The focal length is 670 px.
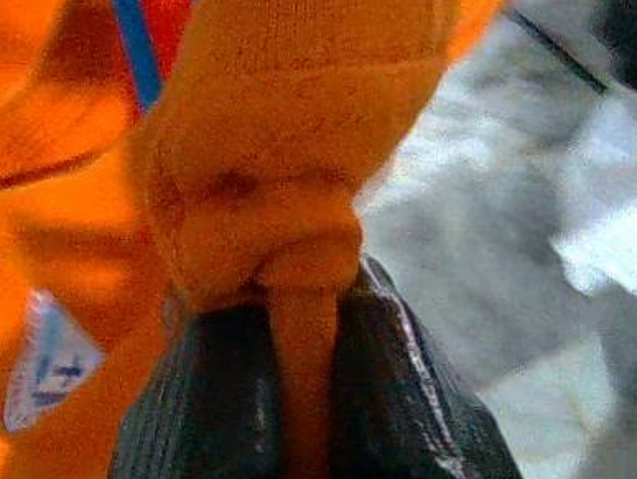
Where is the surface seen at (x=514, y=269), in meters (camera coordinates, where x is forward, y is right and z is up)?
(1.046, 0.292, -0.045)

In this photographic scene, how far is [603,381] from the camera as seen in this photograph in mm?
1017

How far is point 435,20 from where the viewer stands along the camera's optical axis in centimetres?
6.6

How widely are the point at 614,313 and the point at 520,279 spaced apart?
6.22 inches

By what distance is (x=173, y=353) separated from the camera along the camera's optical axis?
68mm

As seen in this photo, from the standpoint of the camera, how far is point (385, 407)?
0.205 feet

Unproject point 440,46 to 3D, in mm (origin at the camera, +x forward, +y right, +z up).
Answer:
(67, 12, 19)

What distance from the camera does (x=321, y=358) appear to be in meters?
0.07

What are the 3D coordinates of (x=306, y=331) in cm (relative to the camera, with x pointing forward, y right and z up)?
(6.9, -0.1, -1.0)

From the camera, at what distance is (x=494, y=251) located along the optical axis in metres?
1.05

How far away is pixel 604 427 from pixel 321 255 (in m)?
1.04

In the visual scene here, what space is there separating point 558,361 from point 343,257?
1.01 meters

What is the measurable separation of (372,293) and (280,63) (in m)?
0.03

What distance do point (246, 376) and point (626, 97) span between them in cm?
93.6

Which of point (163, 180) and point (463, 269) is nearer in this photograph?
point (163, 180)

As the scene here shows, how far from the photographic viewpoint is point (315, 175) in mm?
70

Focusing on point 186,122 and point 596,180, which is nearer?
point 186,122

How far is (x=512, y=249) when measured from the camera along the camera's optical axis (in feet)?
3.48

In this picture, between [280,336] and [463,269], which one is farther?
[463,269]

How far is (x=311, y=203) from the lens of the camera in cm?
6.9
